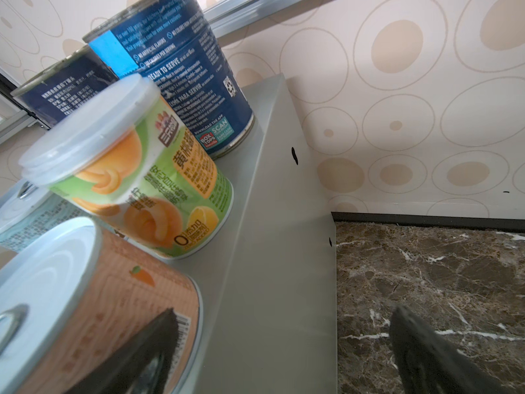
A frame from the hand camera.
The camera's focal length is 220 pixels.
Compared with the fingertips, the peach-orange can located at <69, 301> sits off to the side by 68 mm left.
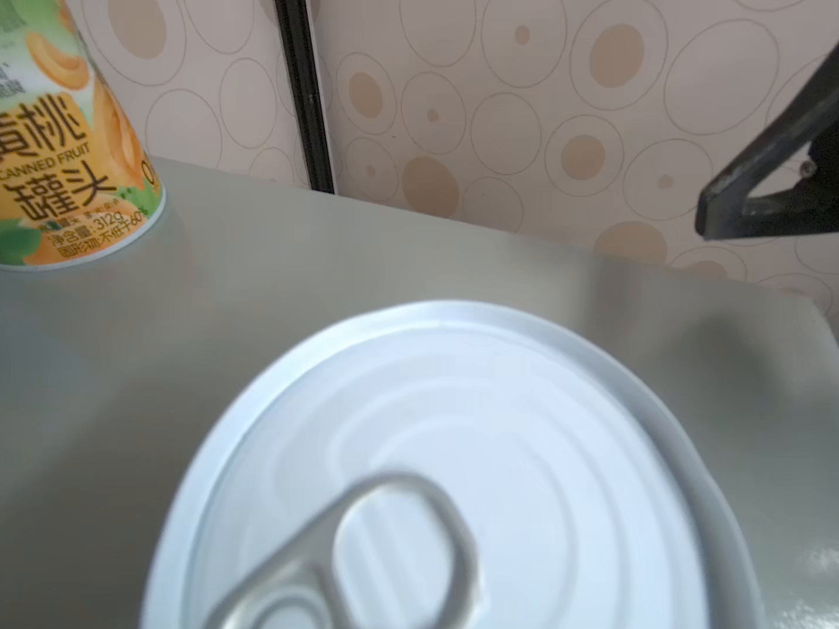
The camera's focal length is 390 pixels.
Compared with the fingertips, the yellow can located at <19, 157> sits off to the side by 141 mm left.
